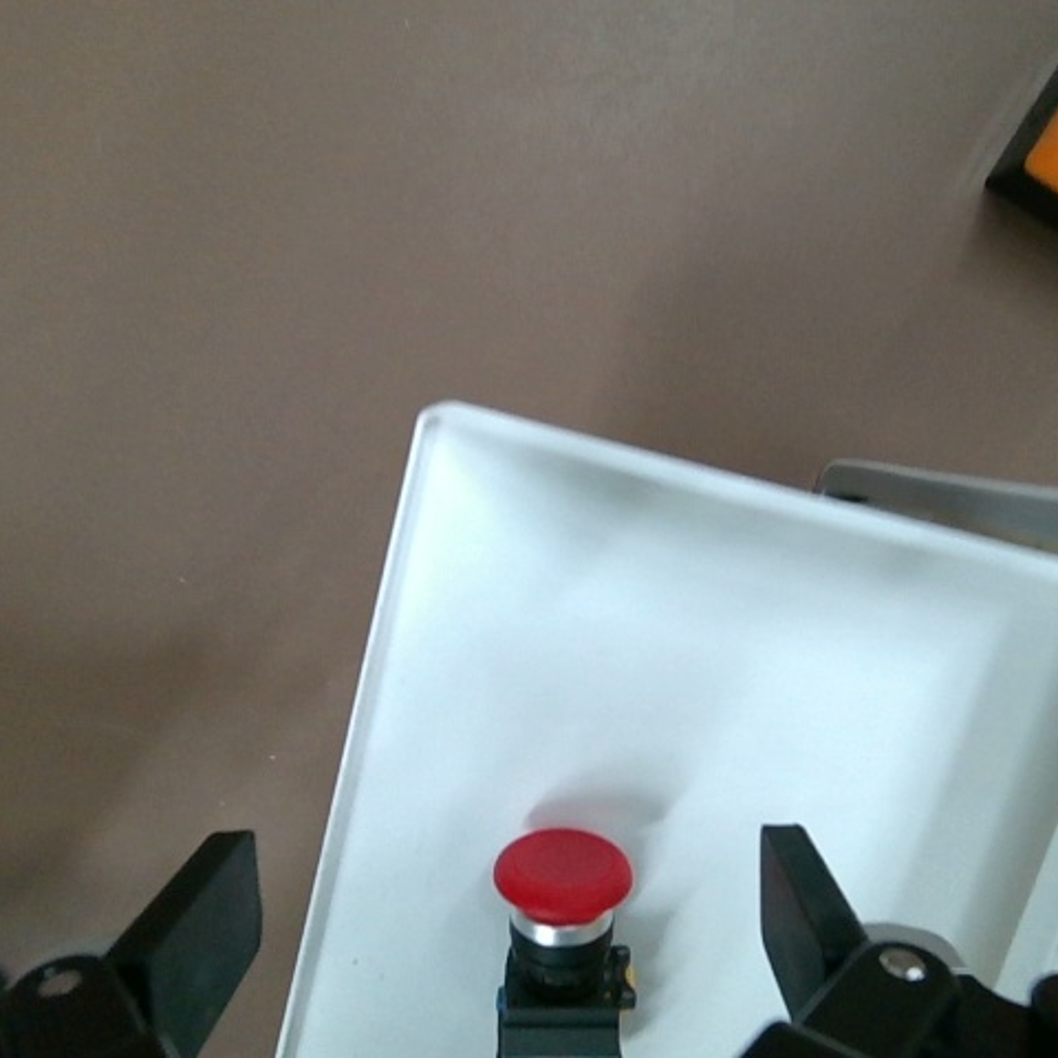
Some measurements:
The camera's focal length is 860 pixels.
[request] I'd like to know the width of the red-capped button at column 563, row 876. (in inches)
[reply] 1.5
[request] In this picture, how far from the camera is the red-capped button at column 563, row 876 in inches?
[reply] 9.2
